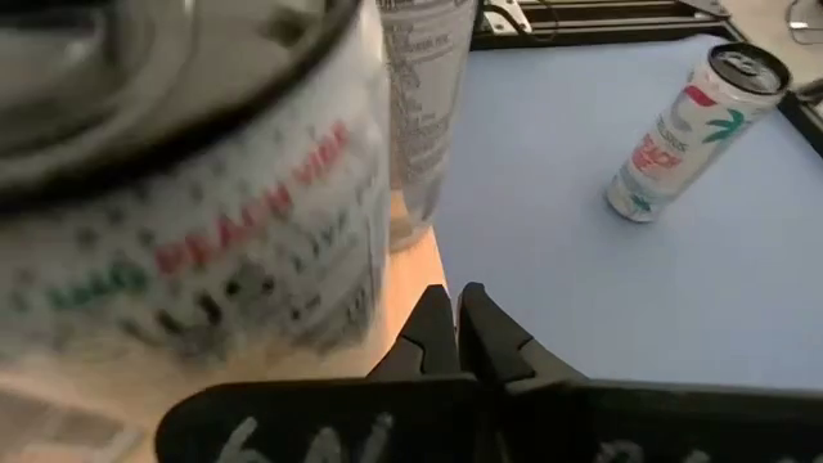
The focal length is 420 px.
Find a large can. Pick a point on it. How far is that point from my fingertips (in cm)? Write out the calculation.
Where the fingertips would meet: pixel (456, 305), depth ≈ 10.9 cm
Large can: pixel (733, 91), depth ≈ 27.4 cm
Forward = object depth - fingertip depth = 27.4 - 10.9 = 16.5 cm
Right of the fingertips ≈ 20.0 cm
Down from the fingertips ≈ -11.3 cm
Distance = √(forward² + right² + down²) = √(16.5² + 20.0² + (-11.3)²) = 28.3 cm
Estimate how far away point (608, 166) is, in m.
0.46
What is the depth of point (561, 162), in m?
0.46
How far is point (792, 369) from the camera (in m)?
0.35
